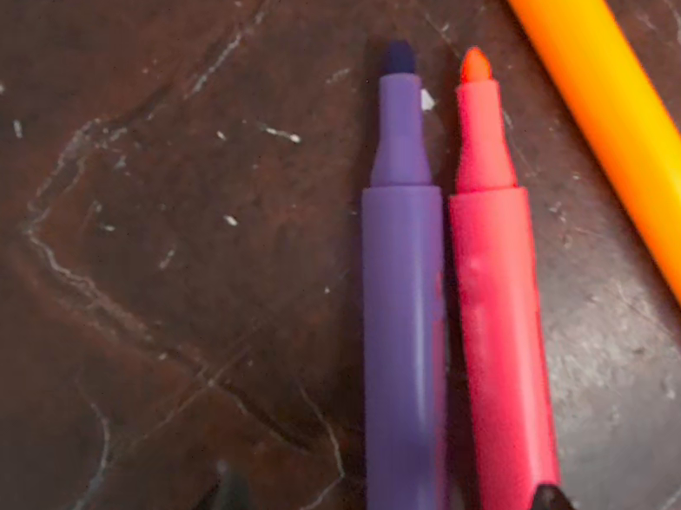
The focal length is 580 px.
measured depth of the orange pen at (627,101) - 10.5 cm
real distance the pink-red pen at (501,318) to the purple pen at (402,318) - 1.8 cm
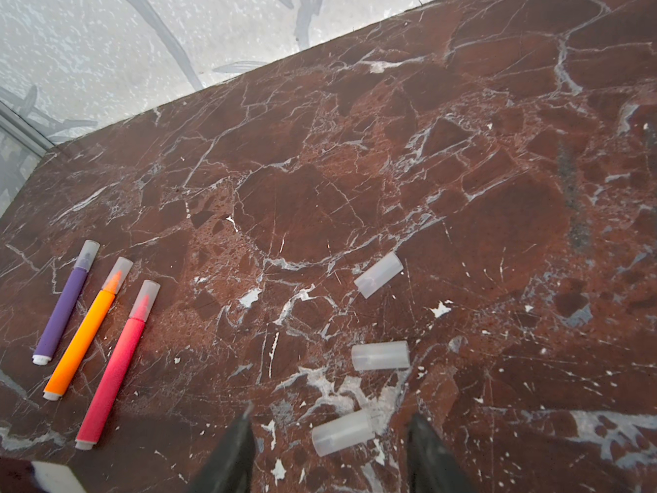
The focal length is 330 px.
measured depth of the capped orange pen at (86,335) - 32.6 cm
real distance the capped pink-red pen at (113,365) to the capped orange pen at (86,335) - 6.5 cm
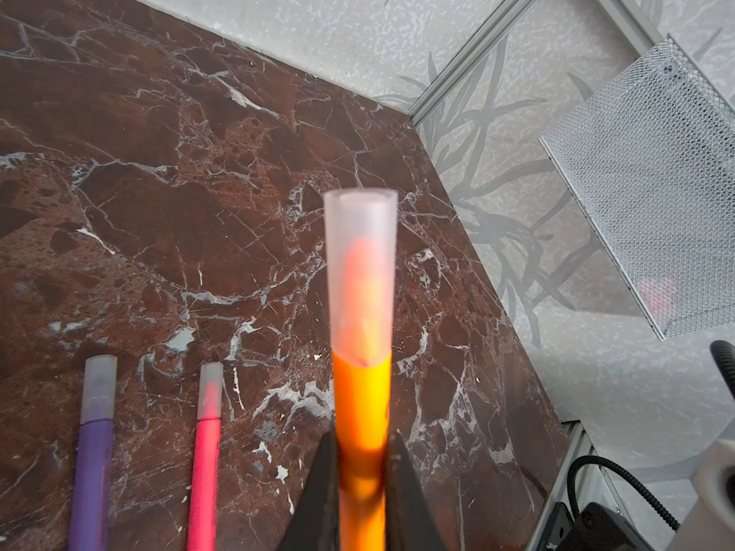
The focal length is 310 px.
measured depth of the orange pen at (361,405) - 7.5 cm
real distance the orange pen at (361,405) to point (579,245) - 66.2 cm
